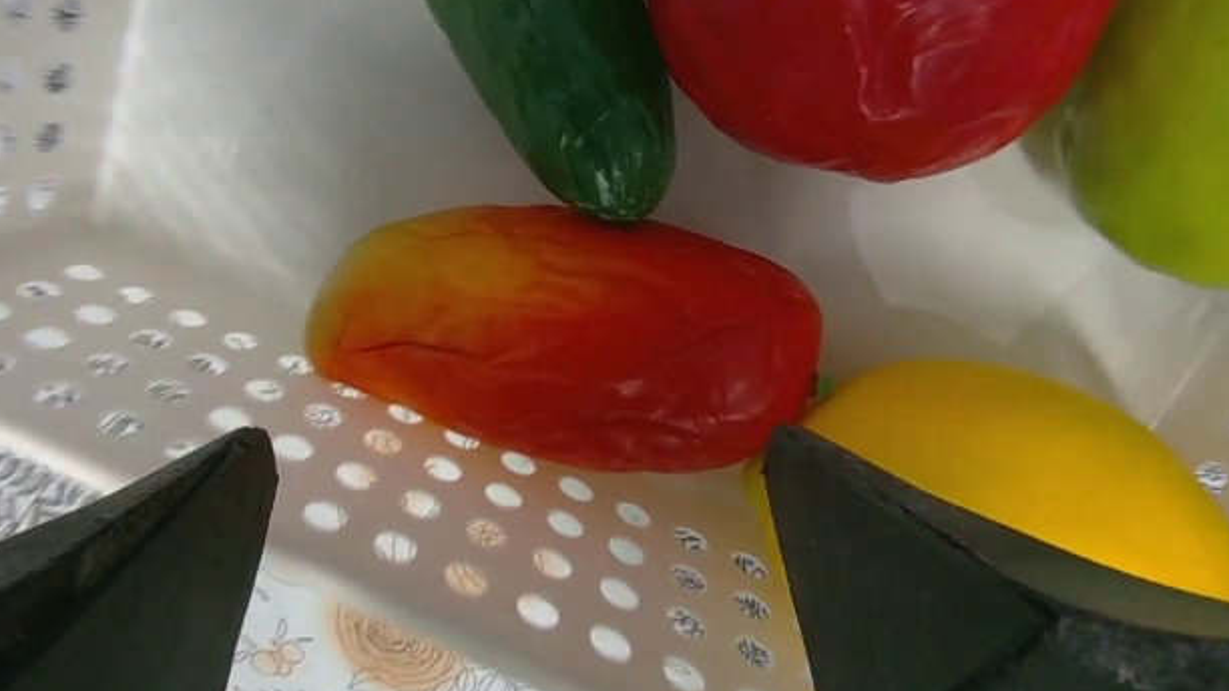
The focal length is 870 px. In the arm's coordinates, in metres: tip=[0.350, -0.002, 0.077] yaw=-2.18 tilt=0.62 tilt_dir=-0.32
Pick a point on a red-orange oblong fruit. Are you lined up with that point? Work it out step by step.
Red-orange oblong fruit: at (599, 344)
Where the gripper would land, going straight down: (547, 390)
Offset right in the picture ≈ 0.011 m
Offset up in the picture ≈ 0.011 m
Picture right, in the arm's axes = (cos(yaw), sin(yaw)) = (cos(-2.18), sin(-2.18)) = (-0.572, -0.820)
Picture up, in the arm's axes = (-sin(yaw), cos(yaw)) = (0.820, -0.572)
Move = offset right × picture right + offset up × picture up = 0.011 × (-0.572, -0.820) + 0.011 × (0.820, -0.572) = (0.003, -0.015) m
New position = tip + move = (0.350, -0.002) + (0.003, -0.015) = (0.353, -0.017) m
Length of the move = √(0.003² + (-0.015)²) = 0.015 m
Lined up (within 0.02 m)? 0.015 < 0.02, so yes
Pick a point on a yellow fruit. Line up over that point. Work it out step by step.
Yellow fruit: at (1025, 450)
Where the gripper would land, going straight down: (547, 390)
Offset right in the picture ≈ 0.088 m
Offset up in the picture ≈ -0.003 m
Picture right, in the arm's axes = (cos(yaw), sin(yaw)) = (cos(-2.18), sin(-2.18)) = (-0.572, -0.820)
Picture up, in the arm's axes = (-sin(yaw), cos(yaw)) = (0.820, -0.572)
Move = offset right × picture right + offset up × picture up = 0.088 × (-0.572, -0.820) + (-0.003) × (0.820, -0.572) = (-0.053, -0.070) m
New position = tip + move = (0.350, -0.002) + (-0.053, -0.070) = (0.297, -0.072) m
Length of the move = √((-0.053)² + (-0.070)²) = 0.088 m
Lined up before moving (within 0.02 m)? 0.088 ≥ 0.02, so no
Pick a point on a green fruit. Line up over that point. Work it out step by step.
Green fruit: at (1213, 119)
Where the gripper would land, going straight down: (547, 390)
Offset right in the picture ≈ 0.106 m
Offset up in the picture ≈ 0.054 m
Picture right, in the arm's axes = (cos(yaw), sin(yaw)) = (cos(-2.18), sin(-2.18)) = (-0.572, -0.820)
Picture up, in the arm's axes = (-sin(yaw), cos(yaw)) = (0.820, -0.572)
Move = offset right × picture right + offset up × picture up = 0.106 × (-0.572, -0.820) + 0.054 × (0.820, -0.572) = (-0.016, -0.118) m
New position = tip + move = (0.350, -0.002) + (-0.016, -0.118) = (0.334, -0.120) m
Length of the move = √((-0.016)² + (-0.118)²) = 0.119 m
Lined up before moving (within 0.02 m)? 0.119 ≥ 0.02, so no
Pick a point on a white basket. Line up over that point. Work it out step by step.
White basket: at (67, 288)
Where the gripper would land, going straight down: (547, 390)
Offset right in the picture ≈ -0.121 m
Offset up in the picture ≈ 0.013 m
Picture right, in the arm's axes = (cos(yaw), sin(yaw)) = (cos(-2.18), sin(-2.18)) = (-0.572, -0.820)
Picture up, in the arm's axes = (-sin(yaw), cos(yaw)) = (0.820, -0.572)
Move = offset right × picture right + offset up × picture up = -0.121 × (-0.572, -0.820) + 0.013 × (0.820, -0.572) = (0.080, 0.092) m
New position = tip + move = (0.350, -0.002) + (0.080, 0.092) = (0.430, 0.090) m
Length of the move = √(0.080² + 0.092²) = 0.122 m
Lined up before moving (within 0.02 m)? 0.122 ≥ 0.02, so no
